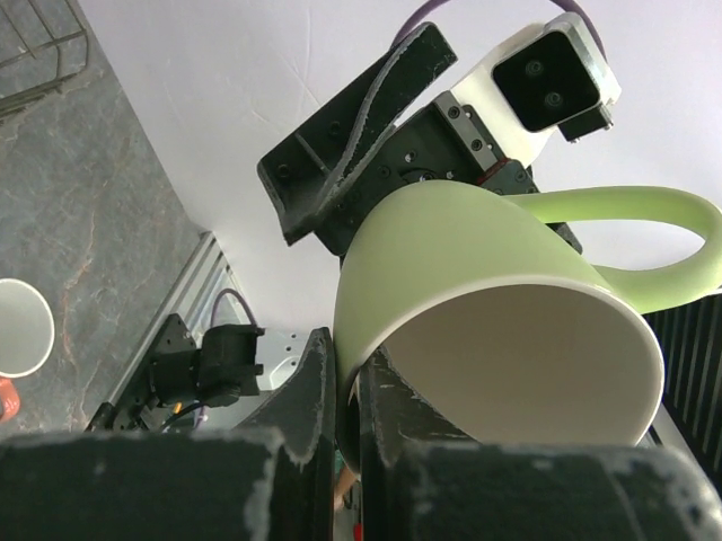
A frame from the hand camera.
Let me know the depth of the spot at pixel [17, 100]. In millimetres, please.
411

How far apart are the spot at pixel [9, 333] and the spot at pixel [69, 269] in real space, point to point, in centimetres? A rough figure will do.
17

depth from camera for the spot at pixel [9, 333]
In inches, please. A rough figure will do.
14

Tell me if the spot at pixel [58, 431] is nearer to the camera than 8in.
no

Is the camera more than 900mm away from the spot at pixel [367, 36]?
no

